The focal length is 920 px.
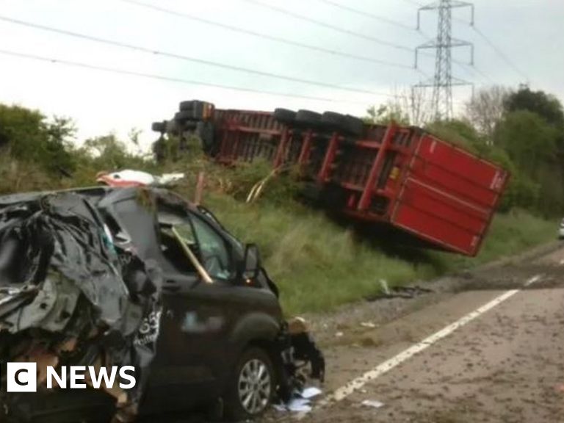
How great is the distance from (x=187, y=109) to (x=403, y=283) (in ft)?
25.4

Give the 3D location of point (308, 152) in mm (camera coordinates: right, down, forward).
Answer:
(638, -1406, 21760)

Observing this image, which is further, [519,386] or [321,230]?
[321,230]

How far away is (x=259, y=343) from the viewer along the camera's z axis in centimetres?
738

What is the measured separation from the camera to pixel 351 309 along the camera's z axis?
15776 millimetres

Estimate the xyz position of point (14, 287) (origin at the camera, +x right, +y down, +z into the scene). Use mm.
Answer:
(-1484, 421, 5092)

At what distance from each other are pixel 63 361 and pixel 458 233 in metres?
17.2

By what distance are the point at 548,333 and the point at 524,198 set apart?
54527 mm

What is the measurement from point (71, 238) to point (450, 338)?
7964 millimetres

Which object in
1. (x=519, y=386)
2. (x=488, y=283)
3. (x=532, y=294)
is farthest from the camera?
(x=488, y=283)

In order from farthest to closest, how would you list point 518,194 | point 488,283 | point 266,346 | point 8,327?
point 518,194 → point 488,283 → point 266,346 → point 8,327

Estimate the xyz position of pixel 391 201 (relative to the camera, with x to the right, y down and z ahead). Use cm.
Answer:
(241, -22, 2008)

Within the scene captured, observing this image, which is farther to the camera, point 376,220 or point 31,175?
point 376,220

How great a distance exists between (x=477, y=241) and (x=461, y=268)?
405 centimetres

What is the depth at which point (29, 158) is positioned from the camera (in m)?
17.5

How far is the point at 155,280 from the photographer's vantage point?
5854mm

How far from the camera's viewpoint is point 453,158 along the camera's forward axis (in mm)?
20798

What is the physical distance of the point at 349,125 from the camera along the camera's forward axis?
20.7 m

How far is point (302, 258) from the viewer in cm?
1845

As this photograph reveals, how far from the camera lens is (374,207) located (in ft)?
68.2

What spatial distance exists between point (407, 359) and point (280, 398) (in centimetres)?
325

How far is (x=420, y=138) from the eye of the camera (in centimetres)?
1995

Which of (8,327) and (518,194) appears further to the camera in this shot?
(518,194)
